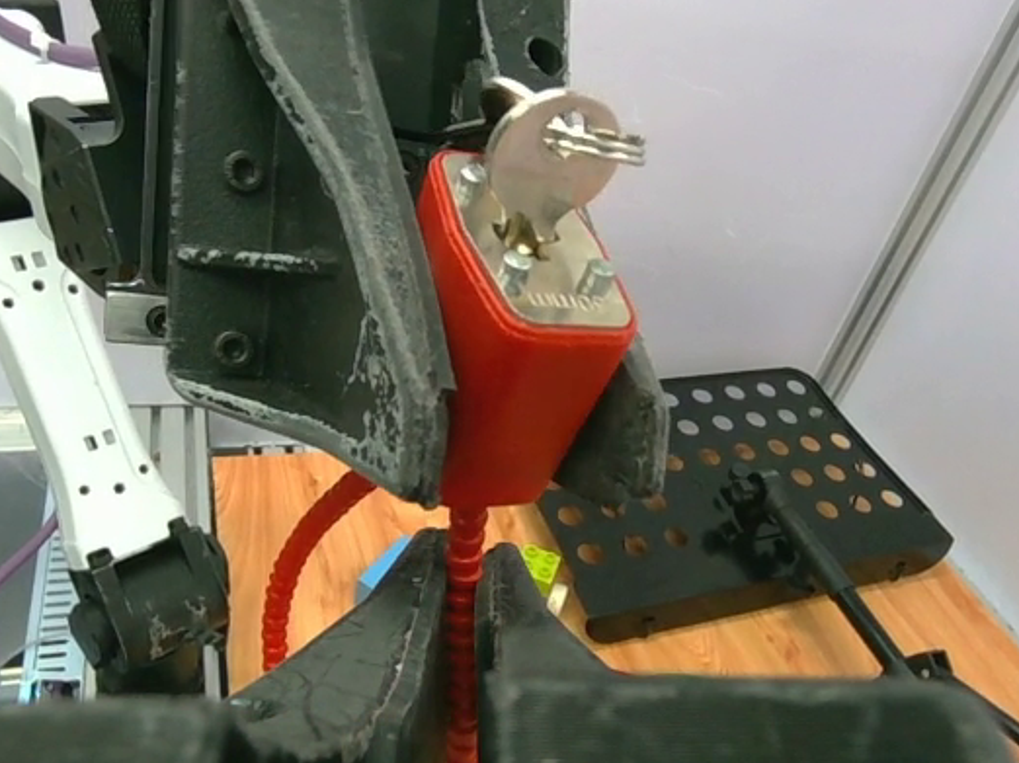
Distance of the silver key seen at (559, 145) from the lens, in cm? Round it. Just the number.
9

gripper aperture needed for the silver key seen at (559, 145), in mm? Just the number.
15

